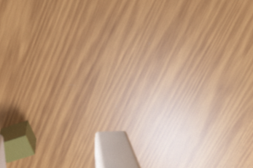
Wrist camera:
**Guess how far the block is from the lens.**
34.2 cm

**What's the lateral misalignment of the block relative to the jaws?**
4.3 cm to the left

